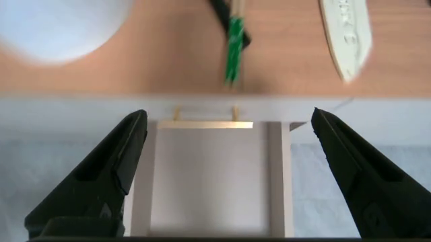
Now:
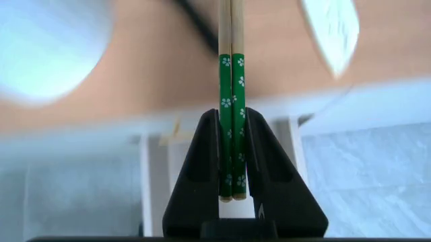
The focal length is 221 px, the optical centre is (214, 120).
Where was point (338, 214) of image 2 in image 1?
[308, 221]
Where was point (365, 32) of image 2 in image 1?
[376, 48]
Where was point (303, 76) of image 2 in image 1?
[313, 81]
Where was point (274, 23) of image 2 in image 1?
[291, 26]
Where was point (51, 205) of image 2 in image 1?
[17, 182]
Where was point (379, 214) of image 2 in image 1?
[346, 225]
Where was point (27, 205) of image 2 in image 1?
out of view
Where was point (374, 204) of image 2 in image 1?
[344, 215]
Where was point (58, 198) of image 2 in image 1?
[27, 176]
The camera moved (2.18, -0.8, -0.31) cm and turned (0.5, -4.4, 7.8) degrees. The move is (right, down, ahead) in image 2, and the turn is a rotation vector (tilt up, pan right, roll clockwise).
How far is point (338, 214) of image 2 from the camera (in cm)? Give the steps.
Same point in image 1: (308, 221)
Lens distortion: small
With the camera's turn undone = (308, 221) rotated by (-0.5, 4.4, -7.8) degrees = (343, 212)
Shift in x = 343 - 338 = 5 px, too small to triangulate
Depth ≈ 85.0 cm
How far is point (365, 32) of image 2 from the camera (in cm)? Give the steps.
Same point in image 1: (376, 48)
Lens distortion: small
With the camera's turn undone = (376, 48) rotated by (-0.5, 4.4, -7.8) degrees = (391, 22)
Shift in x = 391 - 365 = 26 px
Pixels from centre = 391 - 214 = 177 px
Depth = (focal length · move right - pixels from centre · move ahead) / shift = (221 · 2.18 - 177 · (-0.31)) / 26 = (481.78 - (-54.87)) / 26 = 536.65 / 26 = 20.6 cm
